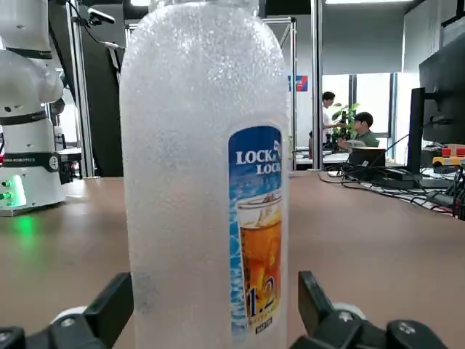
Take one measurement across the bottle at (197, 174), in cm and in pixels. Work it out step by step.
Actual span ~ 8.0 cm
Edges: (124, 174), (288, 174)
Span in pixels = 288 - 124 = 164 px
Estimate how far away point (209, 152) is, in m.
0.117
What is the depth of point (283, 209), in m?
0.145
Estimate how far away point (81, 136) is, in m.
1.388
